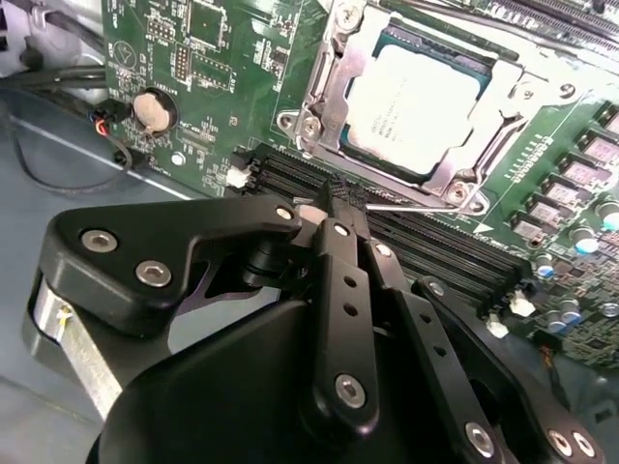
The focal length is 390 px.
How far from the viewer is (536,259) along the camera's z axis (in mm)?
177

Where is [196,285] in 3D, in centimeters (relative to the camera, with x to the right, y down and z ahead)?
(-2.8, 1.4, 9.5)

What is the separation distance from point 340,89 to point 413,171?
0.05m

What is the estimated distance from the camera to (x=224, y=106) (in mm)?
181

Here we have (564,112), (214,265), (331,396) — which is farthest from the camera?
(564,112)

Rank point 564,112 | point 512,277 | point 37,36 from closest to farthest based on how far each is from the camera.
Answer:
point 564,112 < point 512,277 < point 37,36

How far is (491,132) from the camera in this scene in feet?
0.48

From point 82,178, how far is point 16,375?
4.26 inches

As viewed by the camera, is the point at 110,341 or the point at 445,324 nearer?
the point at 110,341

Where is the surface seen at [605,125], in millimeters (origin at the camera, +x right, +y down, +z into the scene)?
(103, -36, 132)

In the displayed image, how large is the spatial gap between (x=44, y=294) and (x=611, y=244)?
20.2 cm

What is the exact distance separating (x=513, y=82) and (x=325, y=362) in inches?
4.80

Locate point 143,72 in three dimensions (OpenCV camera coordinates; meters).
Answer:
(-0.079, -0.076, 0.184)

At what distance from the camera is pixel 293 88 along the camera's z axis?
0.543 ft

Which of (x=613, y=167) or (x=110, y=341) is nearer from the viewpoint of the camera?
(x=110, y=341)

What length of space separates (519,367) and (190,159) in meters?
0.18

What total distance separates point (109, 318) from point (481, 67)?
13.8 centimetres

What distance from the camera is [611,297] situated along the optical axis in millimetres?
178

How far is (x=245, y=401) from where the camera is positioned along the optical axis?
0.06 m

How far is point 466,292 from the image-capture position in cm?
19.8

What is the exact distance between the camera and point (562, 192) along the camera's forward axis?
15.0 centimetres

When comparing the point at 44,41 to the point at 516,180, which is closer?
the point at 516,180

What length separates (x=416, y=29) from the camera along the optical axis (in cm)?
13.4
